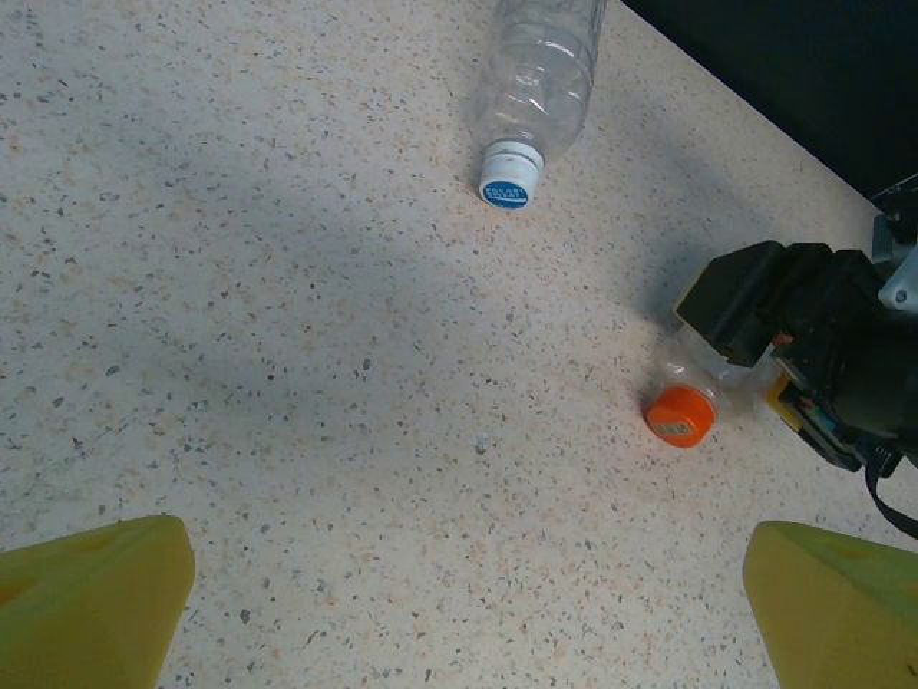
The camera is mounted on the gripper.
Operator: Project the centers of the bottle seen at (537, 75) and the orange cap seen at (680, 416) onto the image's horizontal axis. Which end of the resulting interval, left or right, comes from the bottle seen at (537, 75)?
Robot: Left
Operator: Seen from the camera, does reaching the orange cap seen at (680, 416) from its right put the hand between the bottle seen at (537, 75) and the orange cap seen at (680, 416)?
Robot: No
